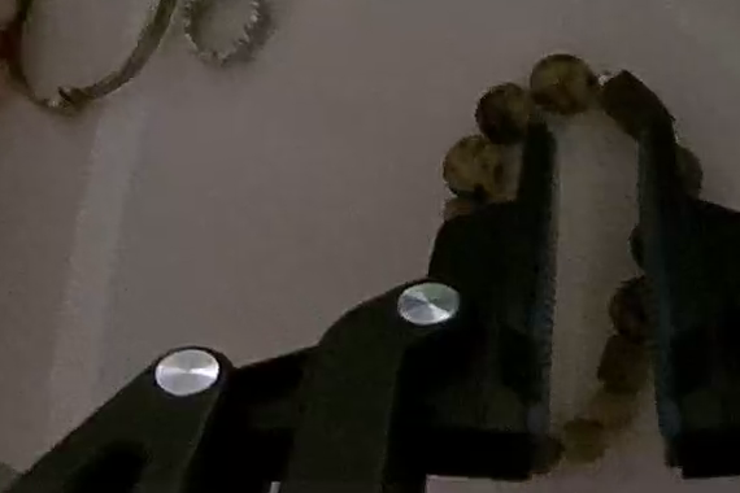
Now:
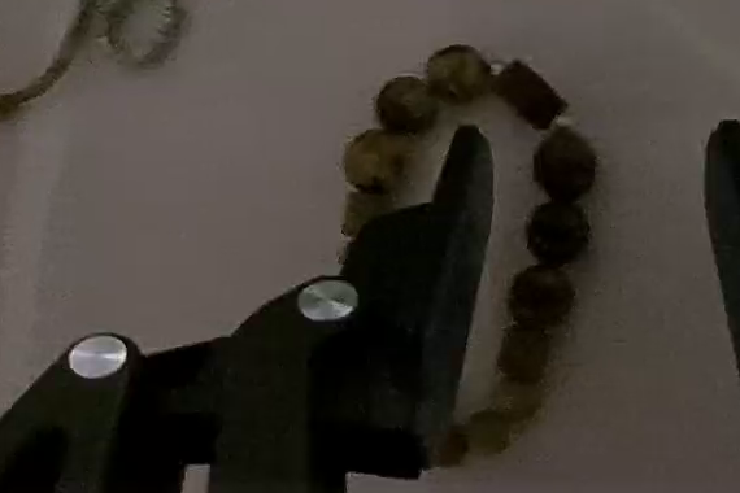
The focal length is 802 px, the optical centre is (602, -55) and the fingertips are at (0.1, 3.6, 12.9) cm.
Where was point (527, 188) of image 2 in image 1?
[632, 198]
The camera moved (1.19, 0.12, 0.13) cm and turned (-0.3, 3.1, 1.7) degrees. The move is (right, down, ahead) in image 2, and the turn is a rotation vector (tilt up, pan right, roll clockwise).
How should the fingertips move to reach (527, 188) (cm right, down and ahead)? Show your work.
Same point in image 1: (632, 198)
Lens distortion: small
With the camera's turn undone = (632, 198) rotated by (0.3, -3.1, -1.7) degrees = (596, 193)
Disparity in x = 596 - 527 = 69 px
Pixels from centre = 596 - 602 = -6 px
Depth = (focal length × move right - pixels from centre × move ahead) / disparity = (802 × 1.19 - (-6) × 0.13) / 69 = (954.38 - (-0.78)) / 69 = 955.16 / 69 = 13.8 cm
Right of the camera = (x - centre x) × depth / focal length = (527 - 602) × 13.8 / 802 = -1.3 cm
Down from the camera = (y - centre y) × depth / focal length = (188 - (-55)) × 13.8 / 802 = 4.2 cm
Offset = (right, down, depth) - fingertips = (-1.3, 4.2, 13.8) - (0.1, 3.6, 12.9) = (-1.4, 0.6, 0.9) cm
Is that point where the fingertips would close? maybe
